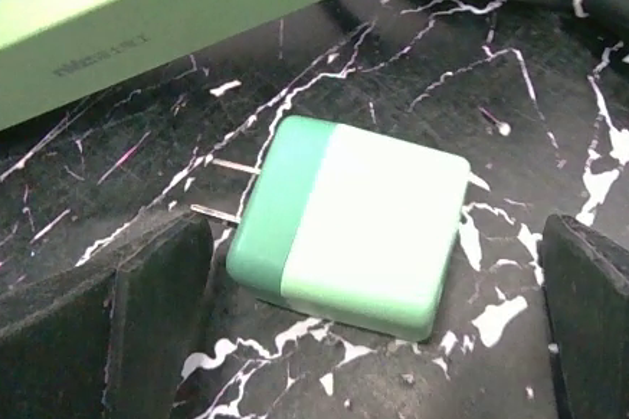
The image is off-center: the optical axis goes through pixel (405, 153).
(1) how far is the teal block-shaped plug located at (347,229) from the camera along each axis (x right, y down, z forward)? give three numbers in meters.
Solution: [-0.012, 0.016, 0.134]
